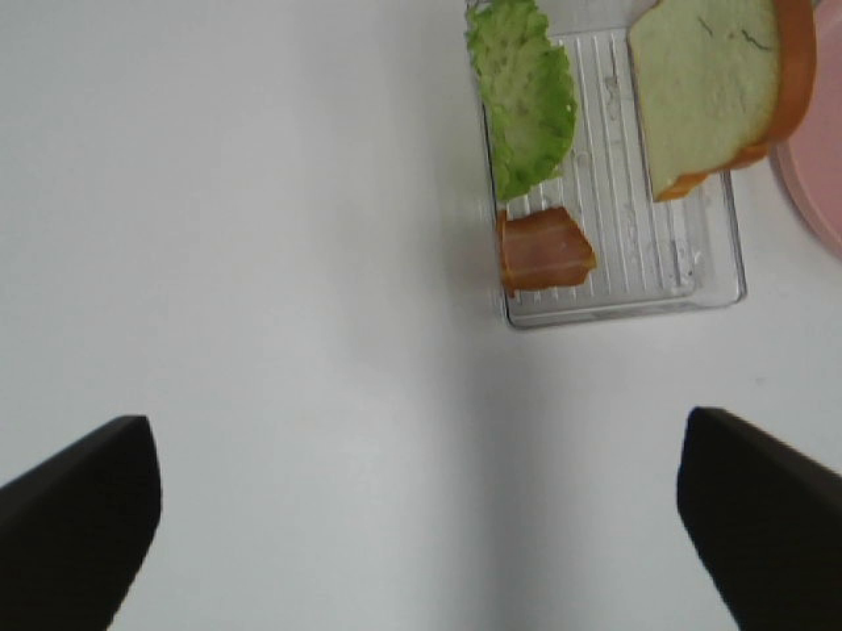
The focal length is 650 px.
**Question:** Looking through the wrist camera, do I go up or down to face the orange-brown crust at (796, 26) head-on? Use a full sentence.
**Answer:** In my own camera frame, to point at the orange-brown crust at (796, 26) I have to go up.

**Question:** Which side would I find the orange-brown crust at (796, 26) on relative to my fingers, left or right? Use a full sentence.
**Answer:** Relative to my fingers, the orange-brown crust at (796, 26) is on my right.

**Question:** How far should the end effector advance along its axis to be level with the orange-brown crust at (796, 26), in cm? Use a full sentence.
**Answer:** The remaining forward travel before the fingers are even with the orange-brown crust at (796, 26) is 18.9 cm.

